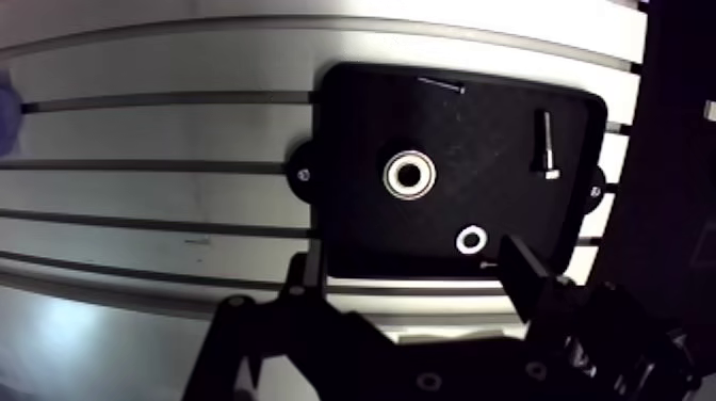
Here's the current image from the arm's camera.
(1) I want to know how far the washer at (470, 239) is from the bearing at (410, 174). (in m)
Solution: approx 0.072 metres
(2) Would you say the washer at (470, 239) lies more than 0.67 metres from where the camera is? Return a boolean.
Solution: false
(3) What depth would a depth sensor at the camera report for the black tray at (362, 116) in m?
Solution: Somewhere near 0.260 metres.
(4) The bearing at (410, 174) is how far from the camera in m?
Solution: It's 0.271 metres away.
